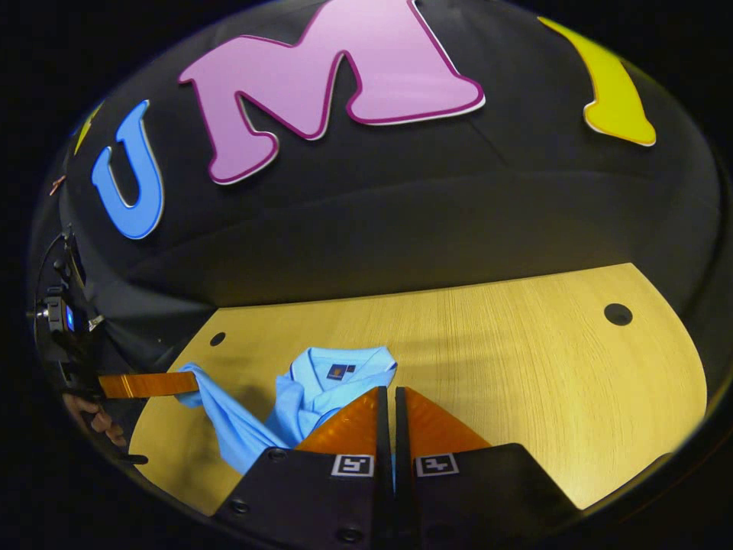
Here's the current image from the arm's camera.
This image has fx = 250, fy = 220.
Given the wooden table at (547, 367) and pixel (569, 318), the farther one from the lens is pixel (569, 318).
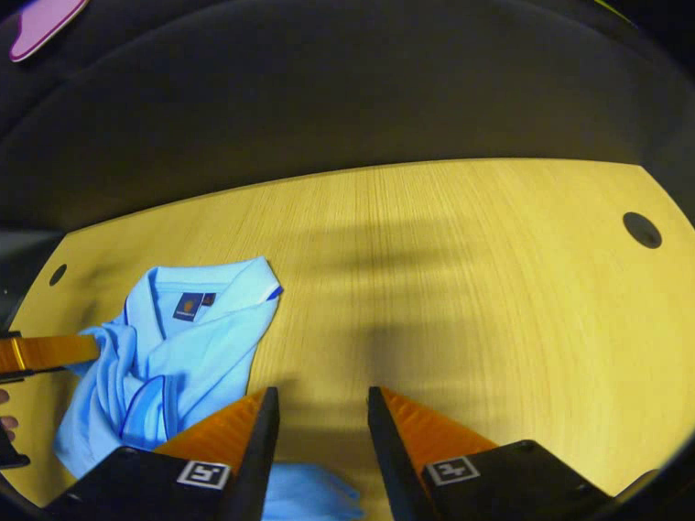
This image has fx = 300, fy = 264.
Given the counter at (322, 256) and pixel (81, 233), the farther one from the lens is pixel (81, 233).
